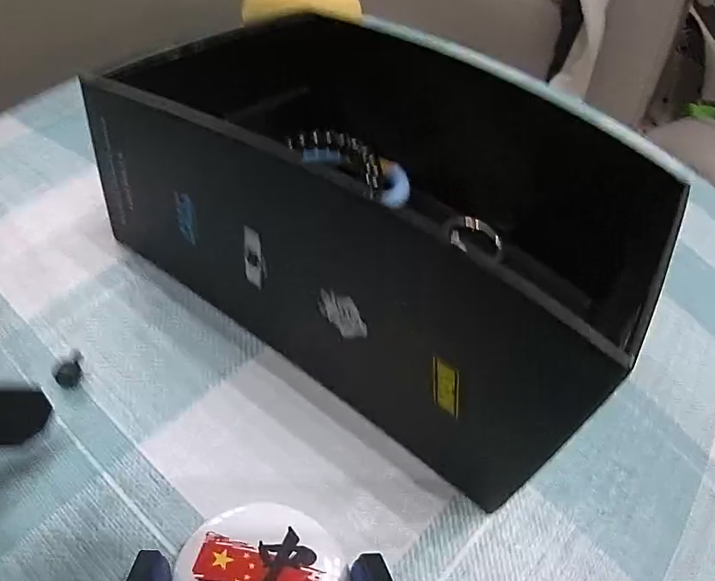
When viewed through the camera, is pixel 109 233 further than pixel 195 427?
Yes

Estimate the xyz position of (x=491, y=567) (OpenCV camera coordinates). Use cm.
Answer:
(3.9, 7.2, 12.7)

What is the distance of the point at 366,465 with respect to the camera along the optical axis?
0.143 m

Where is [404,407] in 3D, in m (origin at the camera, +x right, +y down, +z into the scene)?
(0.013, 0.031, 0.139)

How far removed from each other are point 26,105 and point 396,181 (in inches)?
9.72

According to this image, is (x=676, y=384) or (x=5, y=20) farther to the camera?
(x=5, y=20)

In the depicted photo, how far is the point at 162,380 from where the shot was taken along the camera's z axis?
0.152 metres

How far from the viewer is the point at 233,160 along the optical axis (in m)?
0.128

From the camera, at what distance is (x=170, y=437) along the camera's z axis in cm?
13.9

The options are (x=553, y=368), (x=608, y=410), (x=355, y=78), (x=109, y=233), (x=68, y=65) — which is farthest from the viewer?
(x=68, y=65)

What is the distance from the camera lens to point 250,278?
15.2cm

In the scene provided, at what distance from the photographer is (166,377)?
15.3 cm

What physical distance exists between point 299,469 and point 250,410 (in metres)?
0.024

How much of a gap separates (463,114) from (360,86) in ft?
0.161

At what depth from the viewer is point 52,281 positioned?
176mm

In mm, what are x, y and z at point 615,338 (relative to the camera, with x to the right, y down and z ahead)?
(61, 8, 114)

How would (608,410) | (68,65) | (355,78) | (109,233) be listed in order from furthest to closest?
1. (68,65)
2. (355,78)
3. (109,233)
4. (608,410)

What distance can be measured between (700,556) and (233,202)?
18.9cm

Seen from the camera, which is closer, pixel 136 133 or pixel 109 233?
pixel 136 133

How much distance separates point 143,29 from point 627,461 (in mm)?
452

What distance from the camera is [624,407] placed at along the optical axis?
0.178 m

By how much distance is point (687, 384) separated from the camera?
195 mm

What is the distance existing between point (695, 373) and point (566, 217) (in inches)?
3.56
